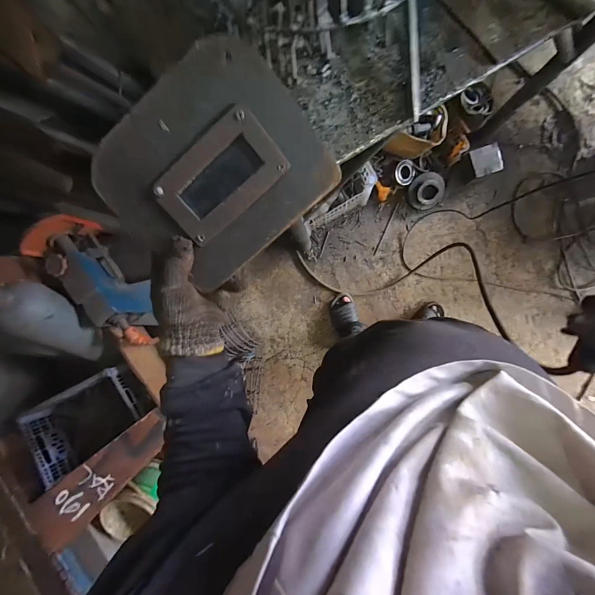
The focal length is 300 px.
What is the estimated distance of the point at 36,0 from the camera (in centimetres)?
75.1

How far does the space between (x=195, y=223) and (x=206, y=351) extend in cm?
15.0

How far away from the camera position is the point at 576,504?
0.516 feet

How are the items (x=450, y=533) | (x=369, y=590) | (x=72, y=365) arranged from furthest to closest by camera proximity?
1. (x=72, y=365)
2. (x=450, y=533)
3. (x=369, y=590)

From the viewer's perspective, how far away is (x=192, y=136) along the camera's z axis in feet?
1.01

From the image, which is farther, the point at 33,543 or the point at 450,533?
the point at 33,543

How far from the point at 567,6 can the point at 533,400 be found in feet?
1.46

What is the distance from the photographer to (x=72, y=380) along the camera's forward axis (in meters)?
1.26

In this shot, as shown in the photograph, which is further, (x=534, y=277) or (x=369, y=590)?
(x=534, y=277)

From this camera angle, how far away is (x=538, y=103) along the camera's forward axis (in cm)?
111.4

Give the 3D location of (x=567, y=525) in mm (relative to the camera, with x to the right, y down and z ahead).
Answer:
(140, 119, 156)

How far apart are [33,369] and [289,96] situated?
1.36 meters

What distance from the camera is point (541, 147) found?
114.3 centimetres

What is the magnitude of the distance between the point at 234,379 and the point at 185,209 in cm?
21.2

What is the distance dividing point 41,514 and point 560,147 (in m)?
1.91

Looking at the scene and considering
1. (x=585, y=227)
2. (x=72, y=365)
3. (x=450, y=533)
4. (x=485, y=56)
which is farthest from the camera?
(x=72, y=365)

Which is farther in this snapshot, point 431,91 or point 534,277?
point 534,277

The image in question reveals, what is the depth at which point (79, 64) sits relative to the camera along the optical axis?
2.880 ft

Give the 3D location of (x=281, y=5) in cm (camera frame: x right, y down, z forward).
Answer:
(-2.0, -34.7, 35.7)

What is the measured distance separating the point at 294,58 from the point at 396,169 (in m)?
0.89

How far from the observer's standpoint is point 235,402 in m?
0.37

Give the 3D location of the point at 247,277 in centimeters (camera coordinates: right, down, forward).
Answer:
(-21.5, -8.6, 130.2)

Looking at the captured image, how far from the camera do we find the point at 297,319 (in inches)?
50.97
